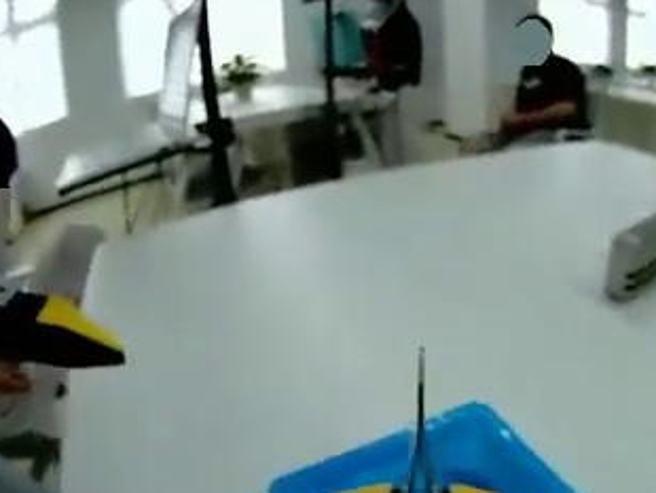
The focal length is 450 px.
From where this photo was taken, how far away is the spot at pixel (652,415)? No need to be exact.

24cm.

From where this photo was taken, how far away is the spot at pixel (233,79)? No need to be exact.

302cm.

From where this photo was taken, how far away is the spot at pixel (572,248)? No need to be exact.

48cm.

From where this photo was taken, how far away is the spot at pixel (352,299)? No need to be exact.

44cm.

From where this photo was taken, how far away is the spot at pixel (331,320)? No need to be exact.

41cm.

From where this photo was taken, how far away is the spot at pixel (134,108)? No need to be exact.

376cm.

